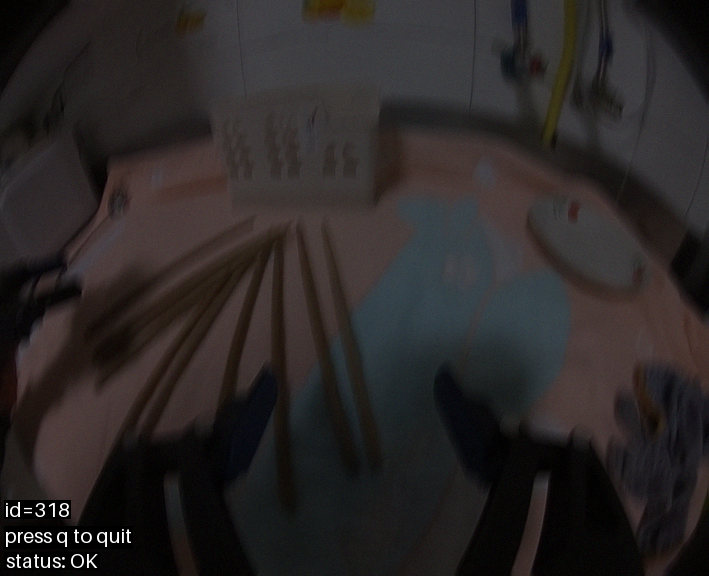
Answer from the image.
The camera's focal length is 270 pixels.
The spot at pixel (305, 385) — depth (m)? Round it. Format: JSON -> {"result_m": 0.16}
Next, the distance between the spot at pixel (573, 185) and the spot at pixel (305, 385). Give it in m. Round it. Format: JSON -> {"result_m": 0.42}
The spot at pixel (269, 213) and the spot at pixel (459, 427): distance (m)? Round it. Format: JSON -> {"result_m": 0.30}
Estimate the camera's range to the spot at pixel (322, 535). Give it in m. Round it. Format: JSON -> {"result_m": 0.10}
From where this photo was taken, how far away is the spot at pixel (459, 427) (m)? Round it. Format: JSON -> {"result_m": 0.08}
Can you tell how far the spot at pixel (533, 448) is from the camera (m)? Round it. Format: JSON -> {"result_m": 0.05}
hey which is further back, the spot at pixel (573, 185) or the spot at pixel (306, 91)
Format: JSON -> {"result": "spot at pixel (573, 185)"}
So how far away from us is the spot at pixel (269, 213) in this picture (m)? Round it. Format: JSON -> {"result_m": 0.31}
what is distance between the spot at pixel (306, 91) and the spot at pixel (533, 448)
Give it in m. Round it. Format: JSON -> {"result_m": 0.29}
